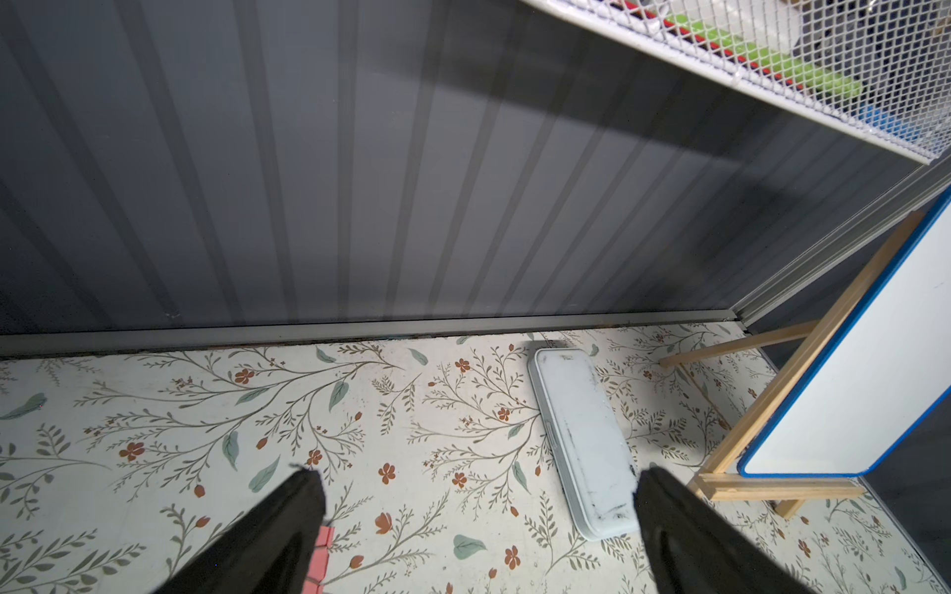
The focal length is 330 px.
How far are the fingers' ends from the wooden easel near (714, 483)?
approximately 14.4 in
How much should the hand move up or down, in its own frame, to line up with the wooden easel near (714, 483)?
8.8 in down
